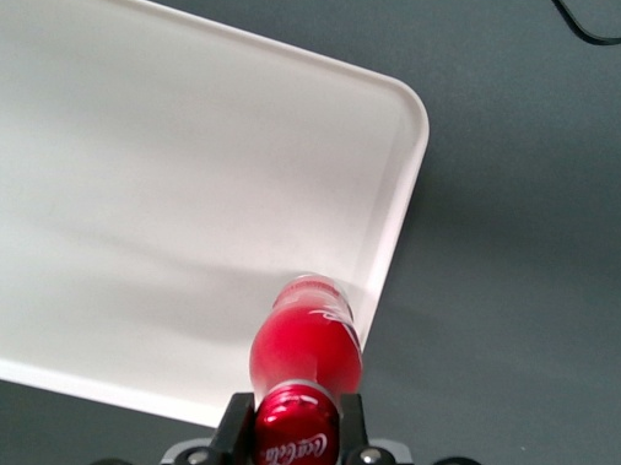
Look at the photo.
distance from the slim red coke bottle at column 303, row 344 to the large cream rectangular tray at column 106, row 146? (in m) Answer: 0.209 m
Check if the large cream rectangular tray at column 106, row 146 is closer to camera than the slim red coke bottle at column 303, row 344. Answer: no
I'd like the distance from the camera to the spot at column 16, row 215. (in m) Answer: 0.309 m
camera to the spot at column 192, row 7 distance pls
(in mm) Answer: 302 mm
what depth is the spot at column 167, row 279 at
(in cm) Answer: 32.0 cm
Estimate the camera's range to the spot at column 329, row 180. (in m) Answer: 0.318 m
